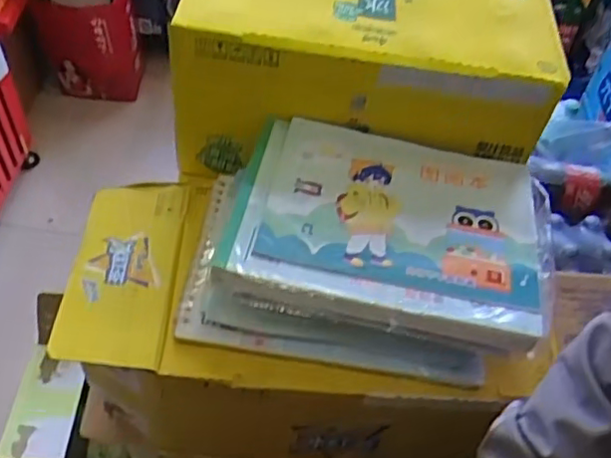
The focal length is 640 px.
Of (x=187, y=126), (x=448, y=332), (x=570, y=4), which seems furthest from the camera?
(x=570, y=4)

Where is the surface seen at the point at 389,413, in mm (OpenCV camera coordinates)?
(82, 182, 631)

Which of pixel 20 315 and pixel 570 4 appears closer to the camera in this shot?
pixel 20 315

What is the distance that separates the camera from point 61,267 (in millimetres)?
1669

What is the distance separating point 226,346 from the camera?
603 mm

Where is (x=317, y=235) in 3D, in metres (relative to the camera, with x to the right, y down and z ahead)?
(0.011, 0.006, 0.592)

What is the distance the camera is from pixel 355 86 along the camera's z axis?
2.125 feet

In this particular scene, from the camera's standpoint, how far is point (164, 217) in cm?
69.6

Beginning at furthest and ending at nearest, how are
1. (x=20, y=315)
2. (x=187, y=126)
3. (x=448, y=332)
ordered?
(x=20, y=315), (x=187, y=126), (x=448, y=332)

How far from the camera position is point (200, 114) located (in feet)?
2.30

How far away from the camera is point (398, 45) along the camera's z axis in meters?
0.64

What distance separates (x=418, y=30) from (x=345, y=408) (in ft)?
1.28

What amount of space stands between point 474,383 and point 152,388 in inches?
12.06

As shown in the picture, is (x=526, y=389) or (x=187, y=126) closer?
(x=526, y=389)

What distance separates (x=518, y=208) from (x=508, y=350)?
14.8 cm

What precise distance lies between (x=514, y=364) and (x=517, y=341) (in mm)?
43

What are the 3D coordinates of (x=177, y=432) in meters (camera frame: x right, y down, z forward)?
(-0.136, 0.218, 0.684)

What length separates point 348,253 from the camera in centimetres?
58.1

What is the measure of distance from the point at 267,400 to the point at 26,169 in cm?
130.6

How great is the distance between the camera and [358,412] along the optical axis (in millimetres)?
633

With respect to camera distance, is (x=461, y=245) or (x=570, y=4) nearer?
(x=461, y=245)

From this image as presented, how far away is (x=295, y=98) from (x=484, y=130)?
202 mm

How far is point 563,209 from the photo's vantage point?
1.03 meters
